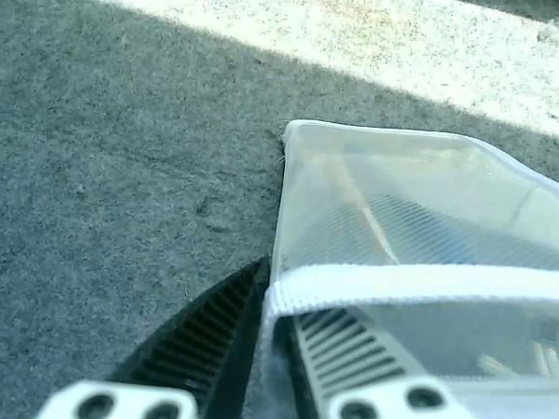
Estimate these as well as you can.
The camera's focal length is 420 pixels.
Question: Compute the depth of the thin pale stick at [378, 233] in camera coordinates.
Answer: ~25.9 cm

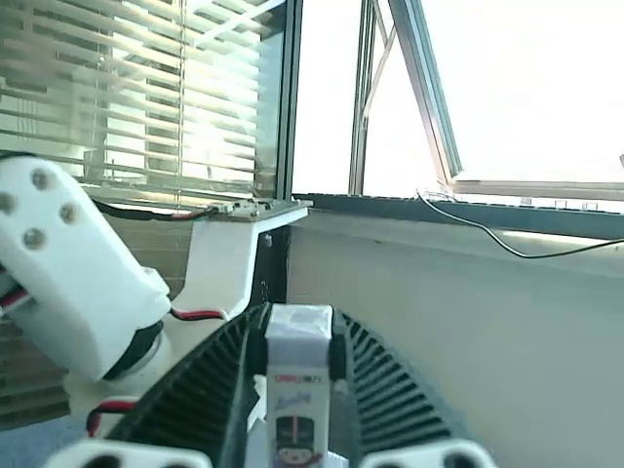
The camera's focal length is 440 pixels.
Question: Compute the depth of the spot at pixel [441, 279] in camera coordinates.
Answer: ~53.8 cm

